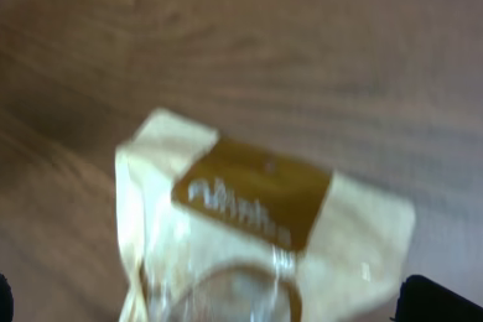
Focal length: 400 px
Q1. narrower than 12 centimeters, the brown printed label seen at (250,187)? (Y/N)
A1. Y

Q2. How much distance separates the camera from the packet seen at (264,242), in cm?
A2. That's 19.2 centimeters.

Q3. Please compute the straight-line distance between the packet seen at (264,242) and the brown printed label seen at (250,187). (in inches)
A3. Straight line: 1.2 inches.

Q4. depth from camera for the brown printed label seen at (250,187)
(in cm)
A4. Maybe 20.9 centimeters.

